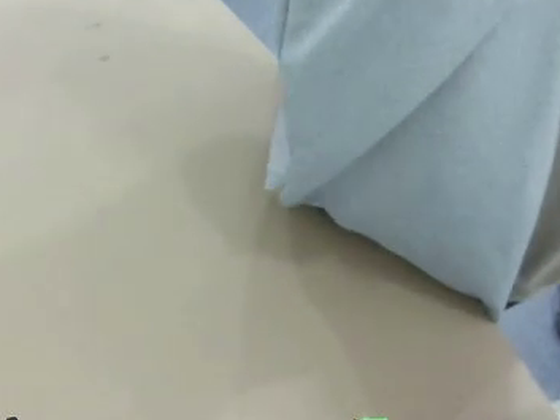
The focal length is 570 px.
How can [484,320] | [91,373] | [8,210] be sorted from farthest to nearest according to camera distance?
[484,320] > [8,210] > [91,373]

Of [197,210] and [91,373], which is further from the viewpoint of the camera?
[197,210]

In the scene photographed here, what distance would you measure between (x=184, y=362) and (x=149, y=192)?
16.9 centimetres

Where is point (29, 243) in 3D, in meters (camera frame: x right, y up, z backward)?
(-0.222, -0.027, -0.480)

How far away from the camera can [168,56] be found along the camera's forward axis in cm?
64.3

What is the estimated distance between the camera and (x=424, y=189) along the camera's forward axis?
0.487 meters

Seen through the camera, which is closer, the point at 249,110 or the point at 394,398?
the point at 394,398

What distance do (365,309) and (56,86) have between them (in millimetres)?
395

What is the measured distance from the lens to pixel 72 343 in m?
0.446

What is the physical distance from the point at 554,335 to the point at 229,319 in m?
1.689

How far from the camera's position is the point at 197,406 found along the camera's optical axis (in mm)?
450

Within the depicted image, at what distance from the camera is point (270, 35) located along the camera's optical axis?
1958mm

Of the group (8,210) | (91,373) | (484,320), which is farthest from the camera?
(484,320)

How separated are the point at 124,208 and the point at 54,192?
0.226 feet

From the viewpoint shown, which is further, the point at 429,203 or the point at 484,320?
the point at 484,320

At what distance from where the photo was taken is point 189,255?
519 mm

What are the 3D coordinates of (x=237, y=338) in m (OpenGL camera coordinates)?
(-0.036, -0.111, -0.490)

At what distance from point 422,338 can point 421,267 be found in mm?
71

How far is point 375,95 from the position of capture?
41.7 centimetres

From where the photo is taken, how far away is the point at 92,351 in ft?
1.471

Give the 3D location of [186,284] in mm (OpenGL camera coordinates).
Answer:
(-82, -66, -503)

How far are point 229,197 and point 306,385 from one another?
0.196 meters

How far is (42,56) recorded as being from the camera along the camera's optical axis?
0.596 metres
